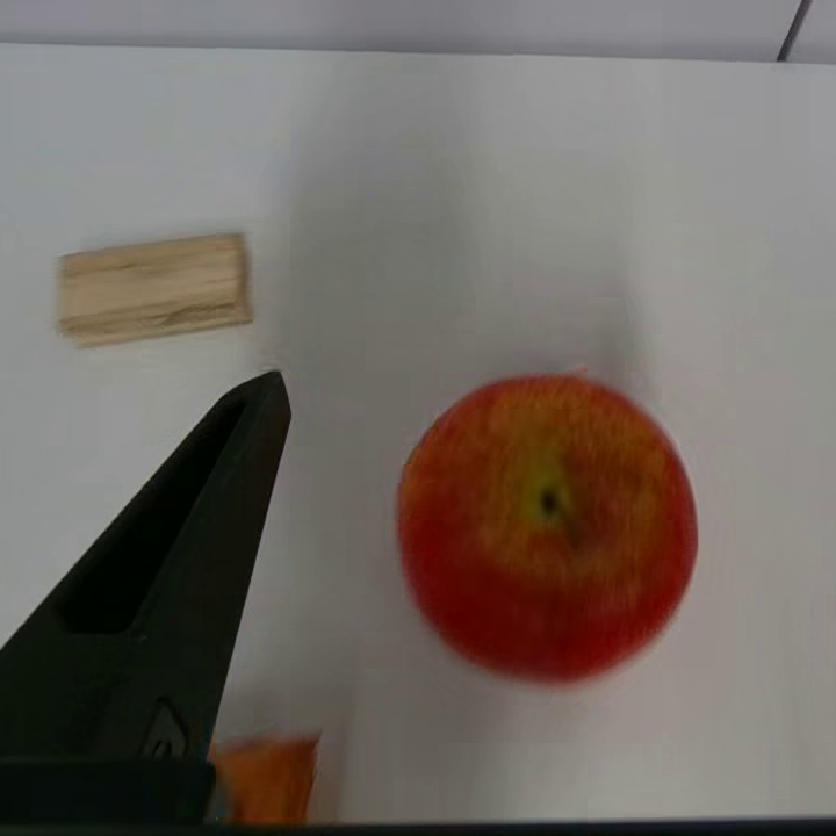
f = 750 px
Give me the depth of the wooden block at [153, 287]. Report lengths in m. 0.257 meters
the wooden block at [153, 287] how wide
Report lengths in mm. 34 millimeters
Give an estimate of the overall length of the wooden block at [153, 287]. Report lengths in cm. 6.4 centimeters
